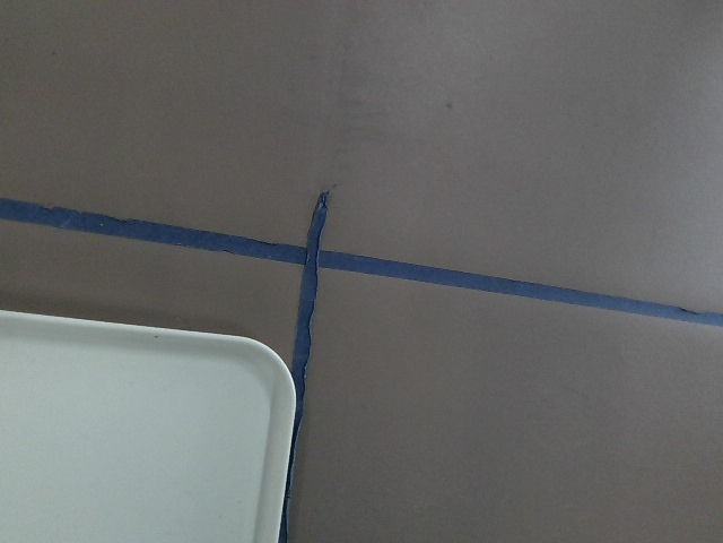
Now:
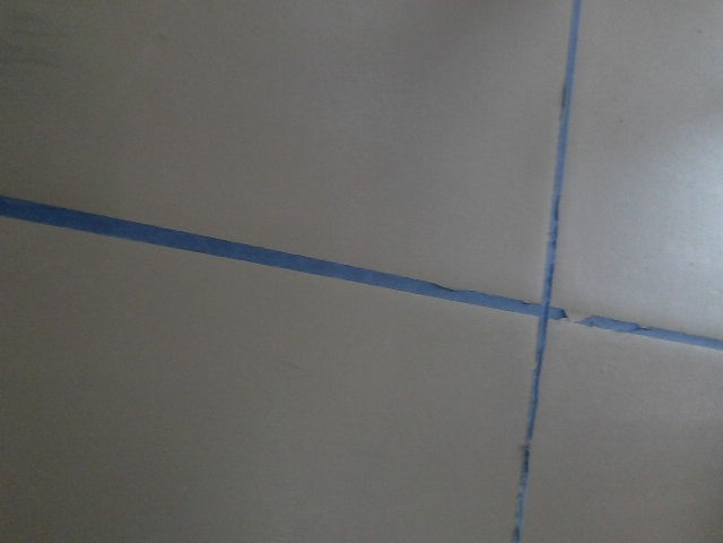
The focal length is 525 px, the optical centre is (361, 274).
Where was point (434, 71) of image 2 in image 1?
[663, 106]
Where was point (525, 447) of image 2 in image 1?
out of view
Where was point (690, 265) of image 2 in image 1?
out of view
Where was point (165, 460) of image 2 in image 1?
[481, 481]
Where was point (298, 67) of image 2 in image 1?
[555, 117]
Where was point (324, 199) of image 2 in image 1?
[585, 236]
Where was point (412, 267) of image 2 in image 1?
[661, 293]
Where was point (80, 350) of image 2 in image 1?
[414, 384]
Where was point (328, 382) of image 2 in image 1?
[600, 406]
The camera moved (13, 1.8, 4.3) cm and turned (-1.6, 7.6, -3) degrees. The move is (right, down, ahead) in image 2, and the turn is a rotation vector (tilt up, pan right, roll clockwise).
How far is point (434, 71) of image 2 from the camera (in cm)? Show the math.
Same point in image 1: (663, 106)
Lens distortion: small
Without the rotation = (663, 106) rotated by (1.6, -7.6, 3) degrees = (587, 115)
Shift in x = 587 - 434 = 153 px
Pixels from centre = 587 - 361 = 226 px
Depth = (focal length · move right - pixels from centre · move ahead) / shift = (525 · 13 - 226 · 4.3) / 153 = (6825 - 971.8) / 153 = 5853.2 / 153 = 38.3 cm
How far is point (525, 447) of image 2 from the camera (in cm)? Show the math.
Same point in image 1: out of view, so can't triangulate
Estimated depth ≈ 41.2 cm
